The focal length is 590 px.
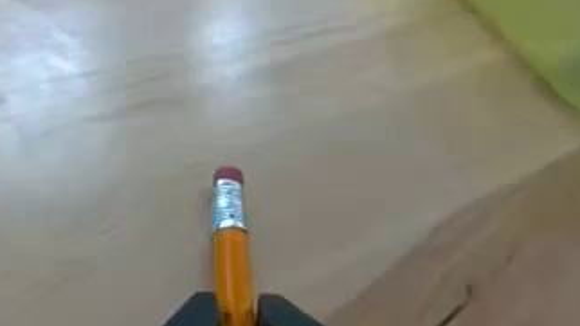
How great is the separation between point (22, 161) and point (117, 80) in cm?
3.7

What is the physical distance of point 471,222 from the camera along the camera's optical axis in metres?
0.137

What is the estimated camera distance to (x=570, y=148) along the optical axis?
167 mm

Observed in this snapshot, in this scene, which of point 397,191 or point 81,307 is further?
point 397,191

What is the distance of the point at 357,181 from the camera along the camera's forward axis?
13.9 centimetres

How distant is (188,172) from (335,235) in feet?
0.115

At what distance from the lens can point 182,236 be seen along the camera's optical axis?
116 mm

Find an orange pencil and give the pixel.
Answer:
[231, 285]

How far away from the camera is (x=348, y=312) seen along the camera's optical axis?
11.1 centimetres

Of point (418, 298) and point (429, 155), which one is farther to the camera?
point (429, 155)

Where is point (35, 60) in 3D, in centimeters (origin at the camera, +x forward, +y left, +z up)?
(14.7, 6.7, 2.7)

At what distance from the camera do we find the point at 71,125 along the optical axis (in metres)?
0.132

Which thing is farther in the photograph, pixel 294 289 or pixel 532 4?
pixel 532 4

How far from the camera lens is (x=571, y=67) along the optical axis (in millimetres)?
197

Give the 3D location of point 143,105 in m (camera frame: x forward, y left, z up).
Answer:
(0.143, 0.036, 0.014)

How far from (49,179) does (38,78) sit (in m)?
0.036

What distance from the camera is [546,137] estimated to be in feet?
0.551
